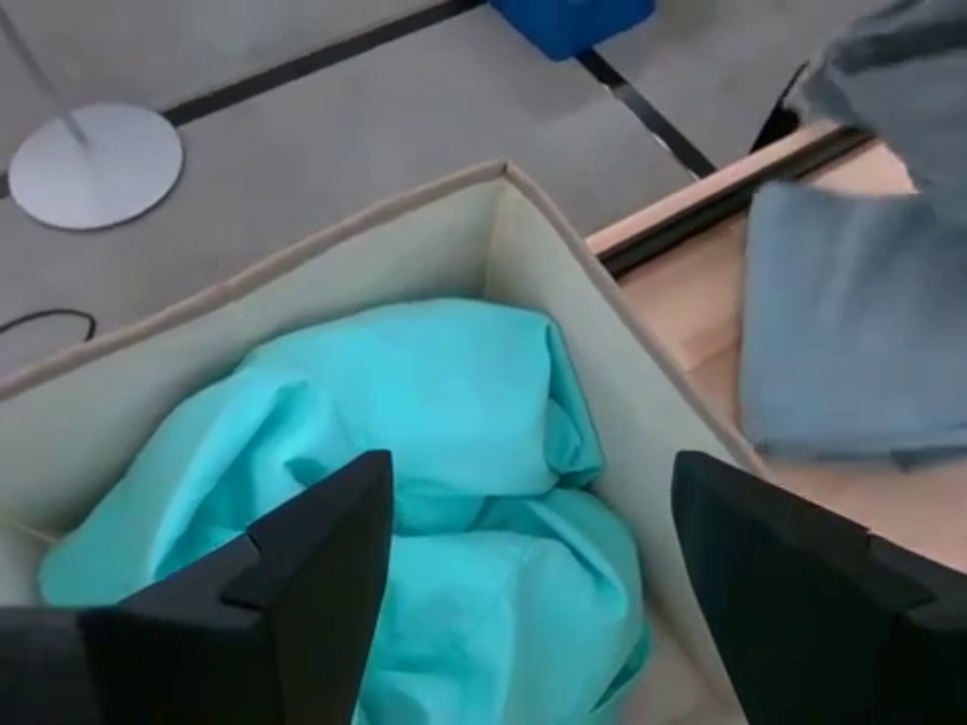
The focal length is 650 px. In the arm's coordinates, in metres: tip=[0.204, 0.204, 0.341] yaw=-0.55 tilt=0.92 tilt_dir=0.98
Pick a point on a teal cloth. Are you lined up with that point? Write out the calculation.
Teal cloth: pixel (413, 464)
Spot straight below the gripper: (479, 671)
Gap right in the picture ≈ -0.033 m
Gap up in the picture ≈ 0.084 m
Picture right, in the arm's axes = (cos(yaw), sin(yaw)) = (cos(-0.55), sin(-0.55)) = (0.853, -0.523)
Picture up, in the arm's axes = (-sin(yaw), cos(yaw)) = (0.523, 0.853)
Move = gap right × picture right + gap up × picture up = -0.033 × (0.853, -0.523) + 0.084 × (0.523, 0.853) = (0.016, 0.089) m
Target = tip + move = (0.204, 0.204) + (0.016, 0.089) = (0.220, 0.293) m
Length of the move = √(0.016² + 0.089²) = 0.090 m
Lined up (within 0.02 m)? 0.090 ≥ 0.02, so no
